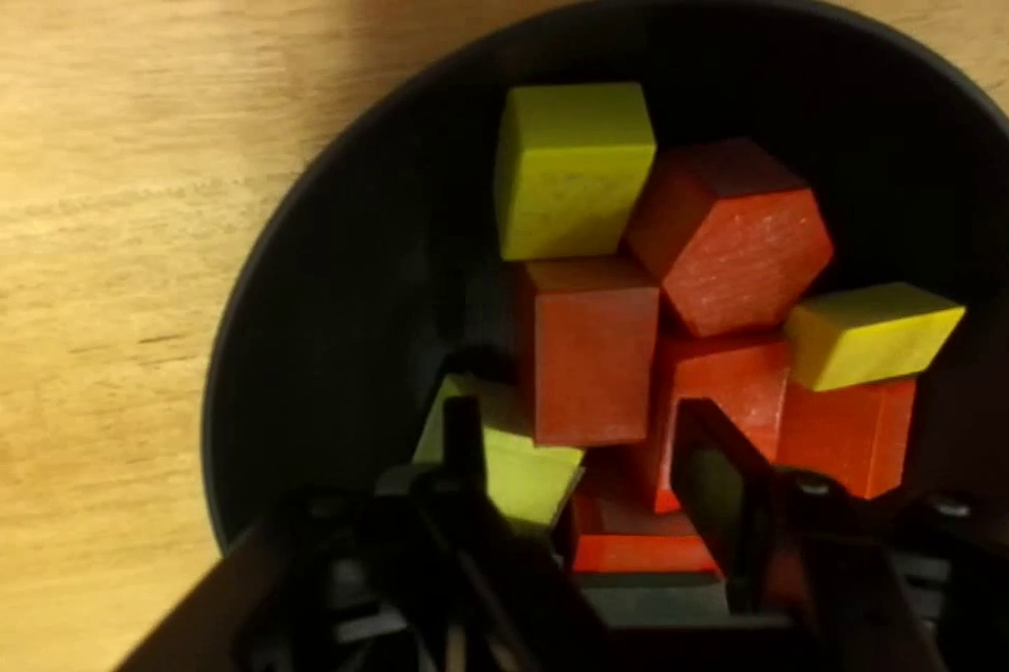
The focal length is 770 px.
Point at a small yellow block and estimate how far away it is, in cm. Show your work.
Pixel: (877, 337)
Edges: (867, 287), (884, 380)
Apparent span = √((884 - 867)² + (380 - 287)²) = 95 px
True span ≈ 2.1 cm
Distance from the camera = focal length × true span / apparent span = 770 × 2.1 / 95 = 17.0 cm
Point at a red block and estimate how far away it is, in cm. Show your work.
Pixel: (594, 364)
Edges: (589, 258), (595, 446)
Apparent span = √((595 - 589)² + (446 - 258)²) = 188 px
True span ≈ 4.3 cm
Distance from the camera = focal length × true span / apparent span = 770 × 4.3 / 188 = 17.6 cm
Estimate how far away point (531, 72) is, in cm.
15.2
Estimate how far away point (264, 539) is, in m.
0.109
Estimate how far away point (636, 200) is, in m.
0.173
